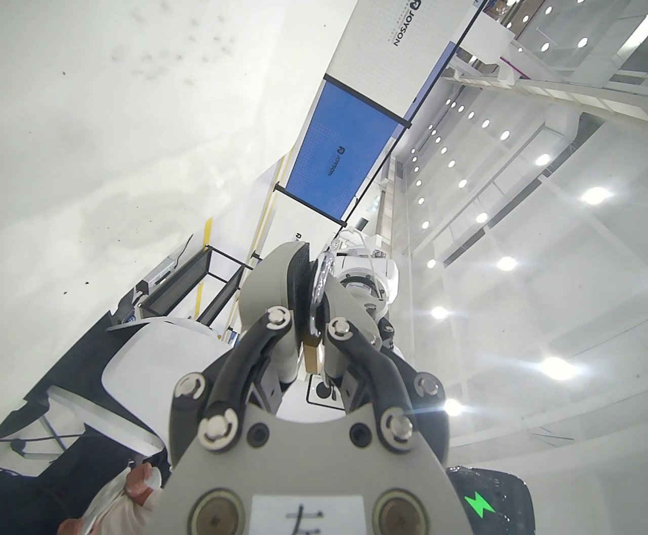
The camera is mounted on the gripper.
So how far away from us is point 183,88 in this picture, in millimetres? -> 179 mm.
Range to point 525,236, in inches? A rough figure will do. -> 307 in.
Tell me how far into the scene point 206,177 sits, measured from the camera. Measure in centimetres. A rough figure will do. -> The depth is 30 cm.
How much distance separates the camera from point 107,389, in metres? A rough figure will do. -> 0.38 m from the camera.
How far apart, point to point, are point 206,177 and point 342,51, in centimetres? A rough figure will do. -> I'd say 303 cm.
